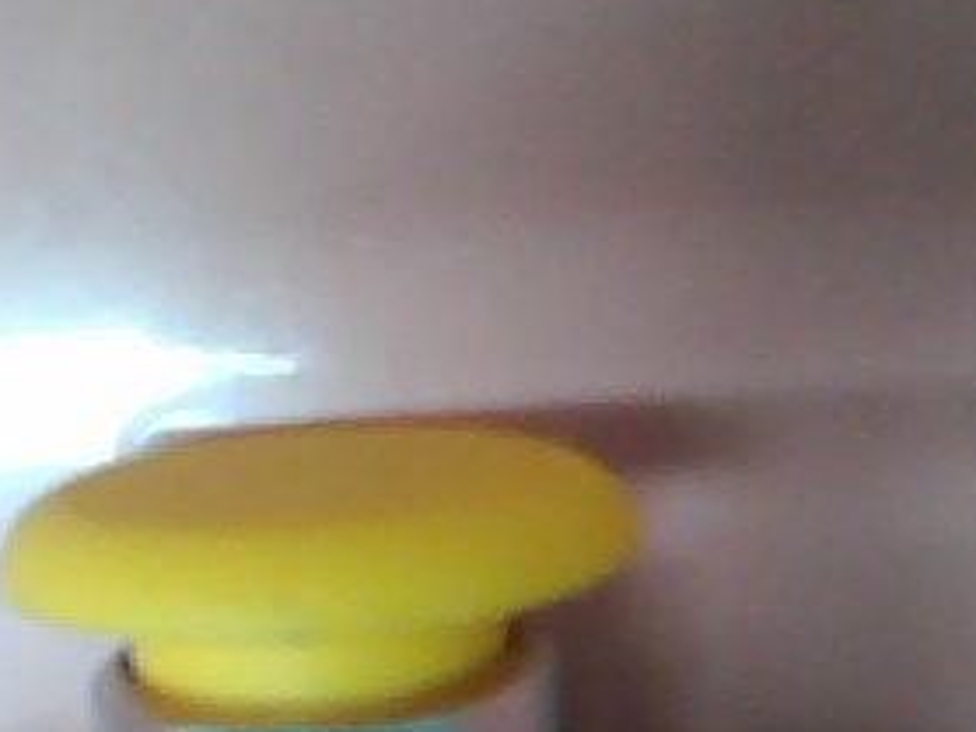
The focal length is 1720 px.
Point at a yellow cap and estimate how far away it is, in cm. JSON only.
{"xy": [295, 569], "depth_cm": 9.4}
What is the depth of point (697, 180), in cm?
12.2
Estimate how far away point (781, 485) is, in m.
0.12
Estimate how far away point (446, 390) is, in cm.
12.5
